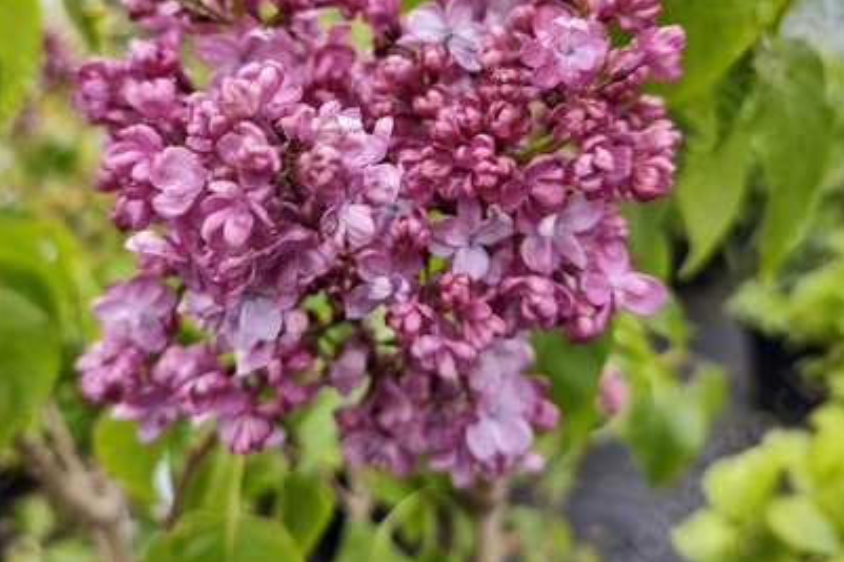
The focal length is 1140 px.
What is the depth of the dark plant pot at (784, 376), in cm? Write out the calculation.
Endpoints: (783, 338), (783, 422)
Actual size ≈ 12.5 cm
Apparent size = 422 - 338 = 84 px
Depth = focal length × actual size / apparent size = 1140 × 12.5 / 84 = 169.6 cm
